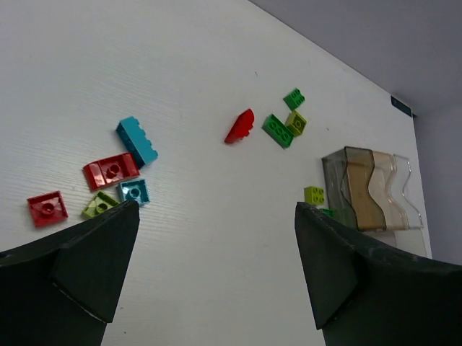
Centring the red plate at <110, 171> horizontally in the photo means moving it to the right.
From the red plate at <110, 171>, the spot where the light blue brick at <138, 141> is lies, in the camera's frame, 0.029 m right, 0.038 m up and 0.017 m forward.
